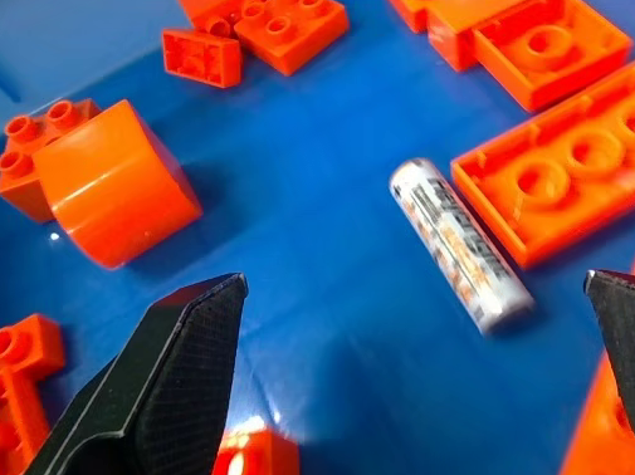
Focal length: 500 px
Input: Give the position of the battery in the camera frame (x forward, y left, z up), in inches.
Output: (4.7, -1.2, 0.1)
